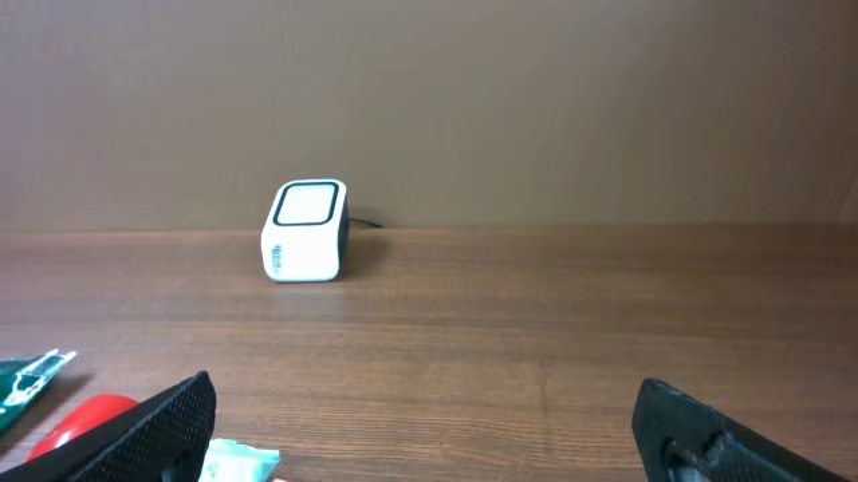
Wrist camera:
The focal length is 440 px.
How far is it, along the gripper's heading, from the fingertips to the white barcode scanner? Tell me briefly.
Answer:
379 millimetres more.
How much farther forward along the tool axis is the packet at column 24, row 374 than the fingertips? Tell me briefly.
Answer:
200 millimetres ahead.
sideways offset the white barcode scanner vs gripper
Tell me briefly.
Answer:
Estimate: 139 millimetres left.
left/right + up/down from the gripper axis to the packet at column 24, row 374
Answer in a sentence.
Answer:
Shift 327 millimetres left and 175 millimetres down.
